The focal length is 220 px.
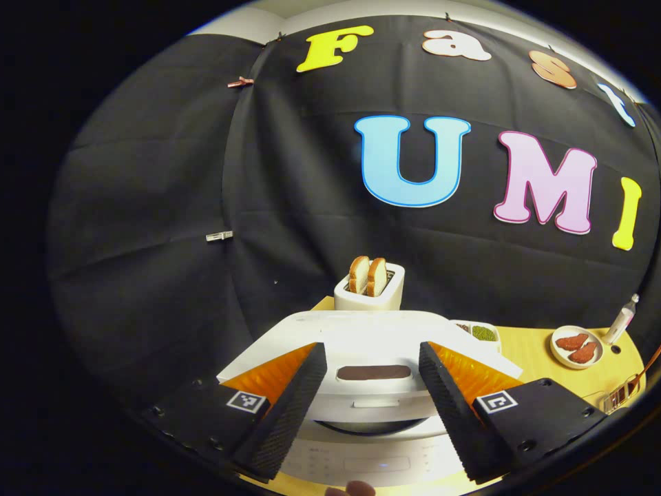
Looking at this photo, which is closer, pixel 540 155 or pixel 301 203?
pixel 540 155

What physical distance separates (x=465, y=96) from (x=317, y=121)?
45.0 cm

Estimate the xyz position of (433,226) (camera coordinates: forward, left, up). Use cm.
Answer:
(54.5, -27.6, 6.9)

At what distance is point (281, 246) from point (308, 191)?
239 mm

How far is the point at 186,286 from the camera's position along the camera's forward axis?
2.123 ft

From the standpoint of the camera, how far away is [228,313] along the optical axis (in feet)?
2.613

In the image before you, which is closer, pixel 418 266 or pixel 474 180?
pixel 474 180

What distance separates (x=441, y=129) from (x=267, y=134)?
0.557m

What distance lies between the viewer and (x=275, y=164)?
680mm

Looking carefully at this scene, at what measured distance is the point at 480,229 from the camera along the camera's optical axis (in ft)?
1.594

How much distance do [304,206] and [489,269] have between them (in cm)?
60.0

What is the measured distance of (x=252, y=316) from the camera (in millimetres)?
864

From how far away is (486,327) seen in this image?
0.457m

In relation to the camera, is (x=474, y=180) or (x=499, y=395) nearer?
(x=499, y=395)

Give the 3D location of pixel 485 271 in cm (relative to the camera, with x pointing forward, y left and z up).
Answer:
(50.2, -43.1, -7.3)

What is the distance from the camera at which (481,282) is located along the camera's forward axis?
51.6 cm

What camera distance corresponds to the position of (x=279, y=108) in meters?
0.608
